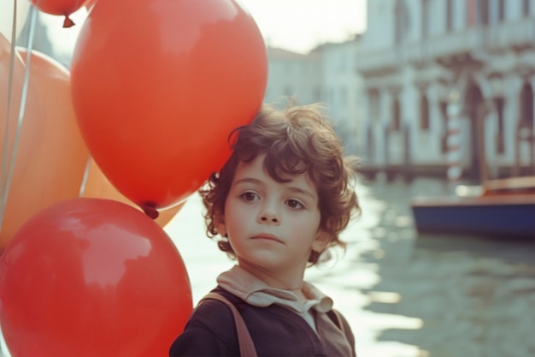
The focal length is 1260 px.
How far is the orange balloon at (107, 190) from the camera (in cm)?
164.3
